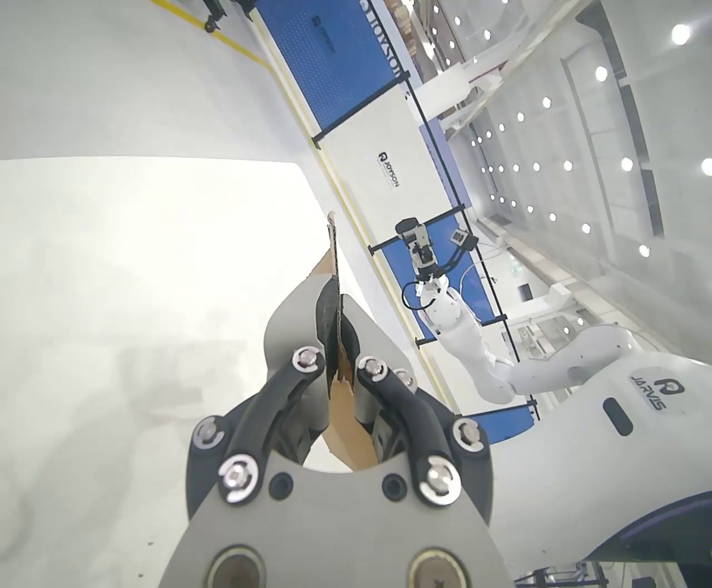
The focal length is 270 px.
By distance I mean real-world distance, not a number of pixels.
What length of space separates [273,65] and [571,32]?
4.263 metres

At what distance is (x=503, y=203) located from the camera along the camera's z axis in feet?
21.418

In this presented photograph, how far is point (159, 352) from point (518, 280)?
6.710 meters

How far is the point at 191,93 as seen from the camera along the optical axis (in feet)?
4.660

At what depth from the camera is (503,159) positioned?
239.89 inches

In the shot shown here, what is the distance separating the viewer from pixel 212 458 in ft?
0.212

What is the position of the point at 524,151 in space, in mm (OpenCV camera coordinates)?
(3970, -3177, 5487)

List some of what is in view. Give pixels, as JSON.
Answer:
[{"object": "carton", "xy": [343, 415]}]

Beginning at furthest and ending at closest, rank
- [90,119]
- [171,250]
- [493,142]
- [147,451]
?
[493,142] → [90,119] → [171,250] → [147,451]

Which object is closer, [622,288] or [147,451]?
[147,451]

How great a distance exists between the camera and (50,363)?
19.4 cm

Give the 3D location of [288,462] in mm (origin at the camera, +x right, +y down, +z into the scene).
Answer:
(-12, 39, 62)

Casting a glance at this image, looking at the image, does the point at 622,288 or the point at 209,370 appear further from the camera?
the point at 622,288

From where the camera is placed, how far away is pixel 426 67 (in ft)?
13.228

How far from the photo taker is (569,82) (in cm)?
375.7

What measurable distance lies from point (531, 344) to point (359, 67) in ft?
18.345

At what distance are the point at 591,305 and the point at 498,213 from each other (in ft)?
10.302

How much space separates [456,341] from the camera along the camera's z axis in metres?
0.671
